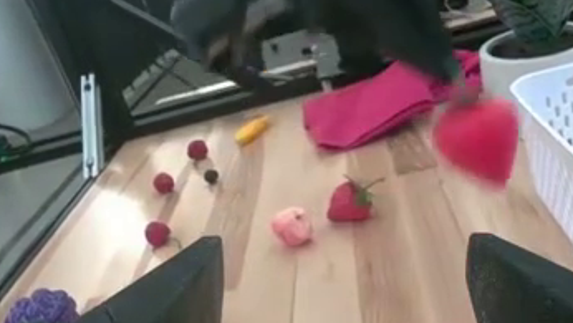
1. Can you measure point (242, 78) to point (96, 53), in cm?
Close to 20.5 centimeters.
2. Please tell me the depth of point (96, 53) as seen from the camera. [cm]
Maybe 75.0 centimeters.
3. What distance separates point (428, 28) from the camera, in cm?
Looks like 24.7 centimeters.
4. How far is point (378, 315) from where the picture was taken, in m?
Around 0.331 meters.
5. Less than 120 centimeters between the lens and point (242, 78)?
Yes
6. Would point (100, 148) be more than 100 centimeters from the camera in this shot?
No
